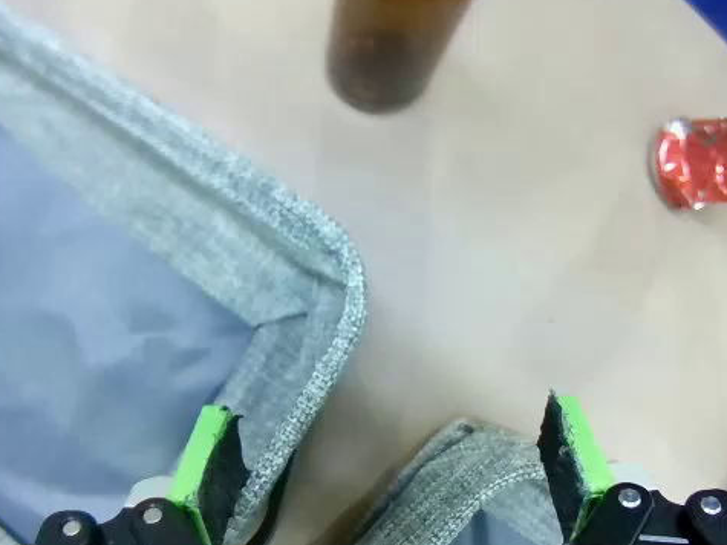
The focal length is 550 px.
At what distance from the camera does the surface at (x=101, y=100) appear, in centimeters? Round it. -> 18 cm.
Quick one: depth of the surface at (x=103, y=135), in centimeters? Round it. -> 24 cm.
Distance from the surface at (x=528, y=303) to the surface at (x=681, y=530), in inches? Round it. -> 8 in.
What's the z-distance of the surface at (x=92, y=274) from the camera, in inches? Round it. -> 10 in.
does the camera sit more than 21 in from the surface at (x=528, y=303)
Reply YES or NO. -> NO.
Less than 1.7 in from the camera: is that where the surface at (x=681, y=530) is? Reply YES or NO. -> NO.
